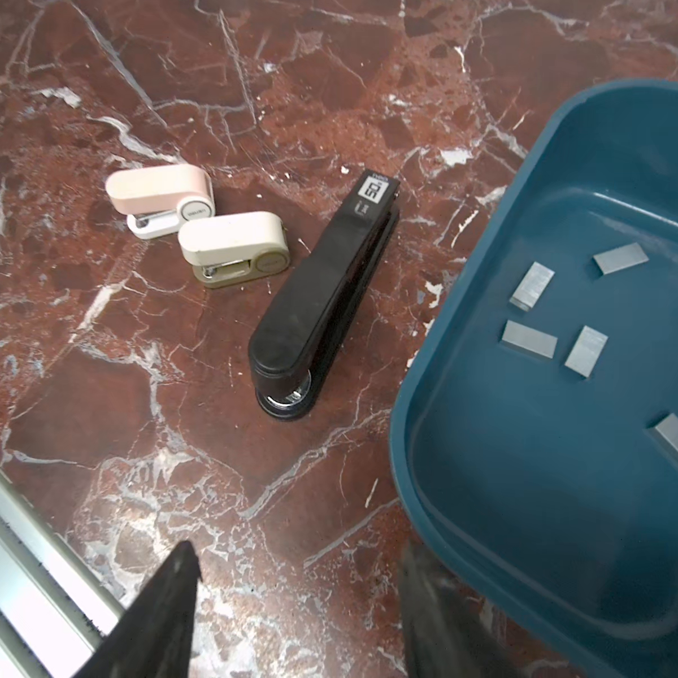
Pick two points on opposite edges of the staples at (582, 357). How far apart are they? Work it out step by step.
Actual size ≈ 2.6 cm
Edges: (575, 372), (596, 330)
Size in the image = √((596 - 575)² + (372 - 330)²) = 47 px
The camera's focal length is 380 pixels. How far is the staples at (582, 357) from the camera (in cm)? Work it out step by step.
Depth = focal length × actual size / size in the image = 380 × 2.6 / 47 = 21.0 cm
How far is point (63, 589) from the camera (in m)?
0.213
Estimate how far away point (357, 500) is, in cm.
20.8
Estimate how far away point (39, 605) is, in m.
0.211
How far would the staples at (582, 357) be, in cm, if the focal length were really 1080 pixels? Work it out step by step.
Depth = focal length × actual size / size in the image = 1080 × 2.6 / 47 = 59.7 cm
